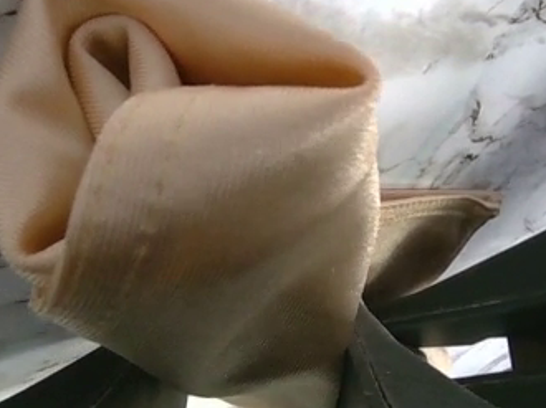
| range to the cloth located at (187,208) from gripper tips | 7.6 cm. |
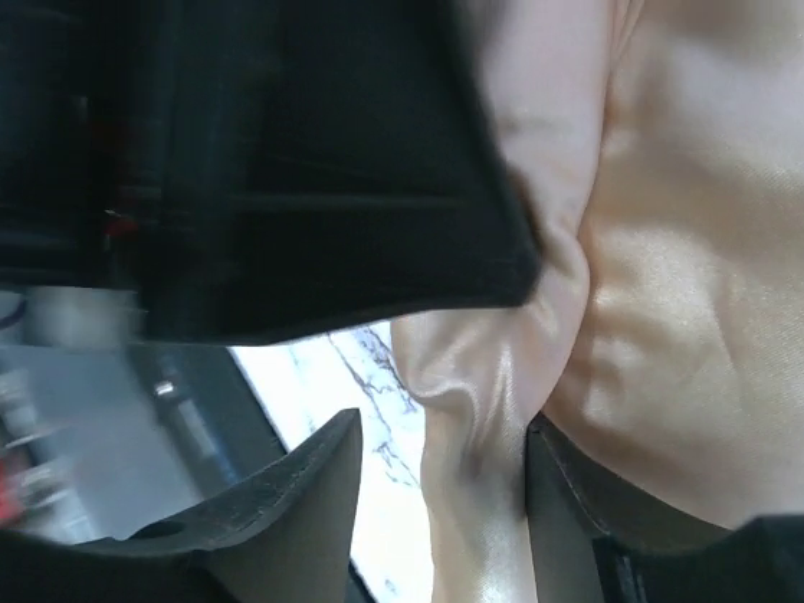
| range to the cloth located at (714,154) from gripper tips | 8.9 cm. |
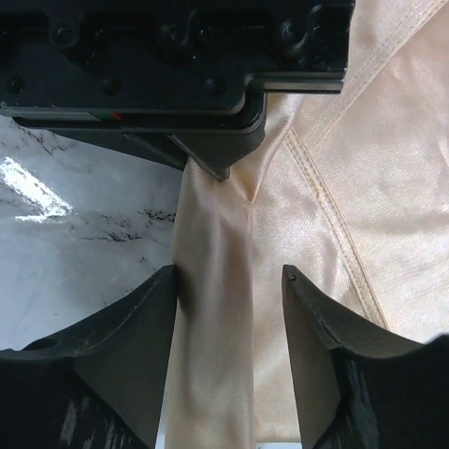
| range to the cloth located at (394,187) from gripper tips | 10.2 cm. |
